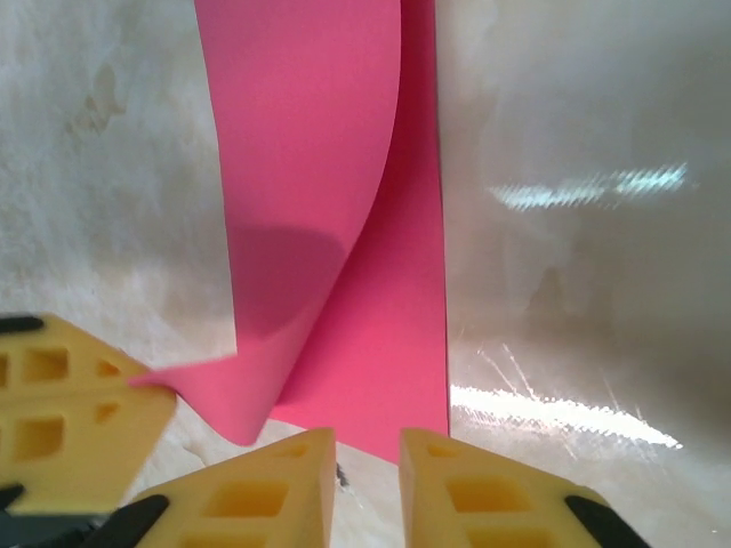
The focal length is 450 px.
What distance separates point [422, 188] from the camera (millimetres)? 123
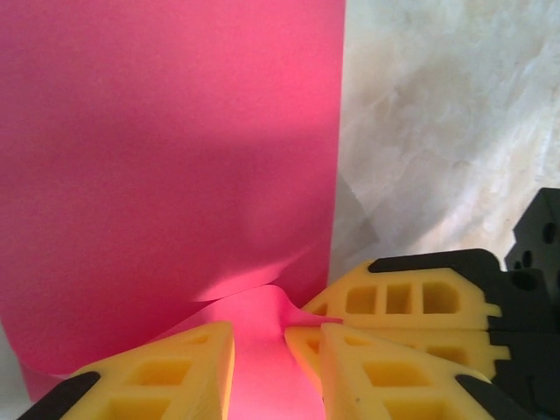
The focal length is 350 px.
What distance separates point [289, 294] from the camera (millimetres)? 121
